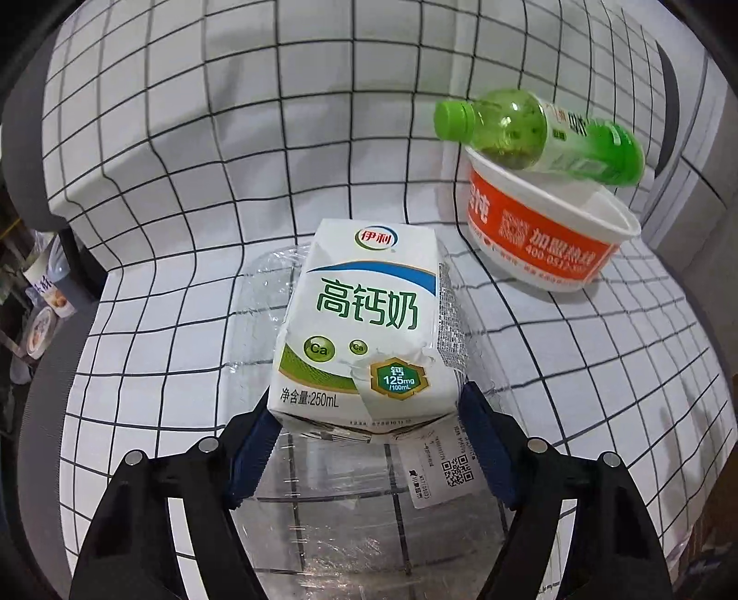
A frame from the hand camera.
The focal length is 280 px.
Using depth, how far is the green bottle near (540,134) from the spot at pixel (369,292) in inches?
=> ~6.1 inches
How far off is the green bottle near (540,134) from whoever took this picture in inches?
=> ~5.3 inches
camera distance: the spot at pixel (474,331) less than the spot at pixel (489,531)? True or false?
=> false
